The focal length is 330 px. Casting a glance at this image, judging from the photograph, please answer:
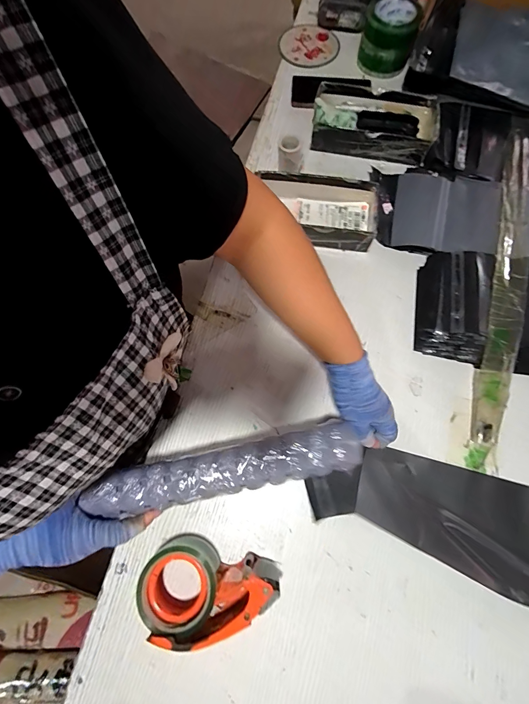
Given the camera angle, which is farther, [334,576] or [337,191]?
[337,191]

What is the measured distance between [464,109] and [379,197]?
1.016 feet

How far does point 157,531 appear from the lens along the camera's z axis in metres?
0.451

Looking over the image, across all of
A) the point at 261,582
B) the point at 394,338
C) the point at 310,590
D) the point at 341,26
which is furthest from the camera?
the point at 341,26

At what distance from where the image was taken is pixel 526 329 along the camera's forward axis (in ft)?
1.633

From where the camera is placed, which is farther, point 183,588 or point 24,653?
point 24,653

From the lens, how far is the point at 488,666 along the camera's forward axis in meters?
0.407

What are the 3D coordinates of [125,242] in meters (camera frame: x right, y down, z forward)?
(-0.093, -0.074, 0.218)

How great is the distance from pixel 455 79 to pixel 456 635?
887mm

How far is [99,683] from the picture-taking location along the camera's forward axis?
0.410 m

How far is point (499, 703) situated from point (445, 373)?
403 millimetres

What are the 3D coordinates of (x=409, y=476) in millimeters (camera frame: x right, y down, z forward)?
(205, 174, 462)

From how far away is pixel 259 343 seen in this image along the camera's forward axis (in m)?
0.528

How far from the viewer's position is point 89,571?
2.128 feet

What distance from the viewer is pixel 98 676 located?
41.2cm

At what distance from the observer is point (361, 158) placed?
24.35 inches

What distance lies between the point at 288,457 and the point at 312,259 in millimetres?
228

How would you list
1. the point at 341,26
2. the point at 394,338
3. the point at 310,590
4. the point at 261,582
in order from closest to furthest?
the point at 261,582 → the point at 310,590 → the point at 394,338 → the point at 341,26

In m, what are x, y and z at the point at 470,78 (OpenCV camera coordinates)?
(0.385, -0.511, 0.593)

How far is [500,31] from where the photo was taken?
58.8 centimetres

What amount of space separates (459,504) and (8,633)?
99.3cm

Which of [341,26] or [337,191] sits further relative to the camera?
[341,26]

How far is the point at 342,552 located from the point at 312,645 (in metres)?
0.111
